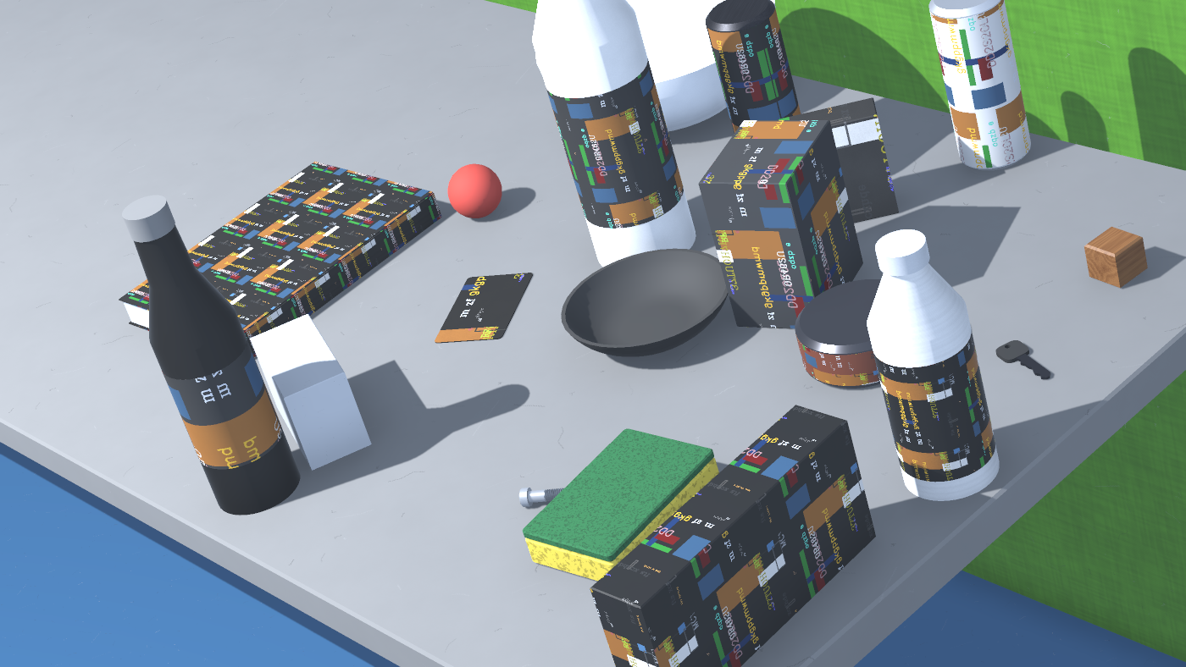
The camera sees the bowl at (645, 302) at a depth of one hundred eighty centimetres.
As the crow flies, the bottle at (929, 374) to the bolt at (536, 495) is twenty-nine centimetres.
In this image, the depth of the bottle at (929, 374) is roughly one hundred forty-eight centimetres.
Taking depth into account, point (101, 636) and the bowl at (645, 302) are one hundred twelve centimetres apart.
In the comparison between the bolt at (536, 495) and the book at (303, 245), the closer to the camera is the bolt.
